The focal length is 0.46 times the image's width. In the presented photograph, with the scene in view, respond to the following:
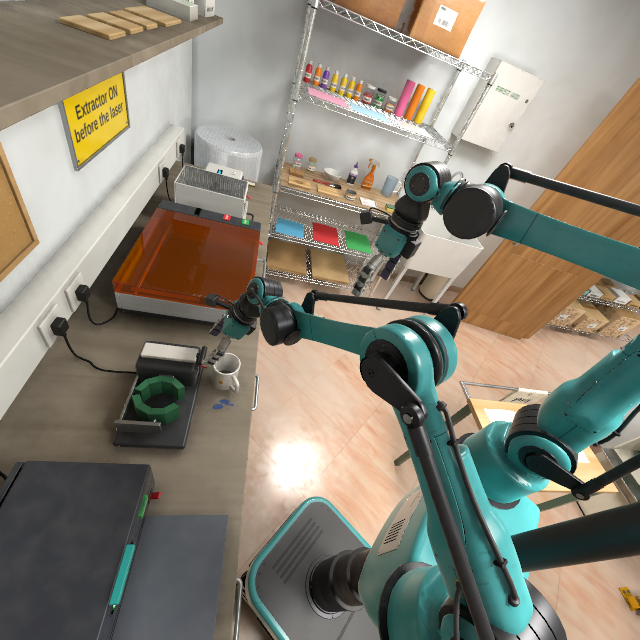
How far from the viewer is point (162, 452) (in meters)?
0.800

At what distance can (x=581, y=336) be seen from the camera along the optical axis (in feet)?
12.444

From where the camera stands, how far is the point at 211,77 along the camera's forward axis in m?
2.032

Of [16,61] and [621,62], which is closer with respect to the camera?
[16,61]

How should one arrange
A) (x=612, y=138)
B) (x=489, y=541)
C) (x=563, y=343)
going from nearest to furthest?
(x=489, y=541), (x=612, y=138), (x=563, y=343)

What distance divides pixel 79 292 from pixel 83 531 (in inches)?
23.91

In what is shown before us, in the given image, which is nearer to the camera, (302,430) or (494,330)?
(302,430)

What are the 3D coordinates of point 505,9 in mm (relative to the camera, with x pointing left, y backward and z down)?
(-1135, -1886, -1900)

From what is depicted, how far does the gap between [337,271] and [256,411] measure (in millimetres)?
1477

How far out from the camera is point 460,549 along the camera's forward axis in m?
0.305

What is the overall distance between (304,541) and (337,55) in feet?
8.992

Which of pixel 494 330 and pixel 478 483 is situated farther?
pixel 494 330

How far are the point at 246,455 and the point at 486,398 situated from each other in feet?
7.696

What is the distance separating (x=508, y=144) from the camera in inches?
96.71

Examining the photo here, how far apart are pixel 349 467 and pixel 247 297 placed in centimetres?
149.1

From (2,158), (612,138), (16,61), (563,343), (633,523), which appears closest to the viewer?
(633,523)

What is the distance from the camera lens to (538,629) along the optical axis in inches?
13.61

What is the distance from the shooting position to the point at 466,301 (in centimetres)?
302.0

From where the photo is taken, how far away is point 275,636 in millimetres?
1106

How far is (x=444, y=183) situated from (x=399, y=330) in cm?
31.5

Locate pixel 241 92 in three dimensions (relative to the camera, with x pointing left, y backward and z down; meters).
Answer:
(0.535, -2.101, -1.550)

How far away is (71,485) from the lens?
59.0 cm

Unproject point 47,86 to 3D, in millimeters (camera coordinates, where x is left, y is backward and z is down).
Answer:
(357, -404, -306)
